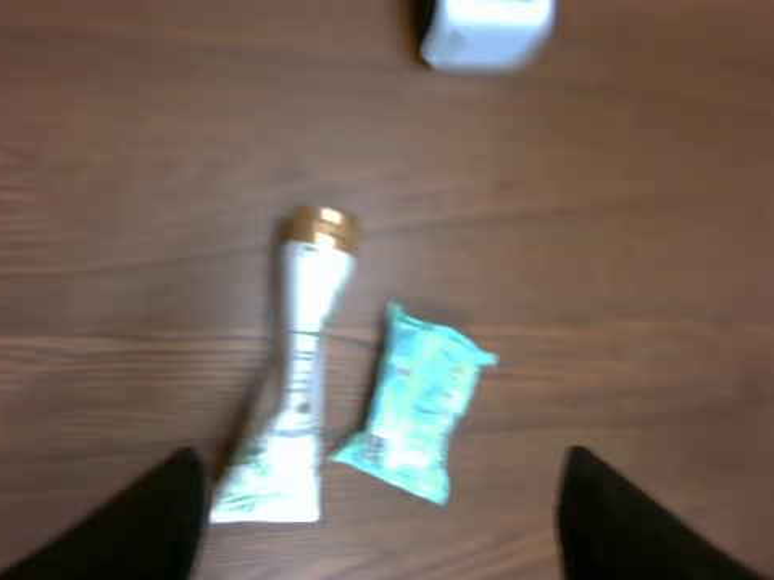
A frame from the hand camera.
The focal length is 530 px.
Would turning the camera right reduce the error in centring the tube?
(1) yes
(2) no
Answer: (2)
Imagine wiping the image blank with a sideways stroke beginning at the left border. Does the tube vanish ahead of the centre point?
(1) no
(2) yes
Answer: (2)
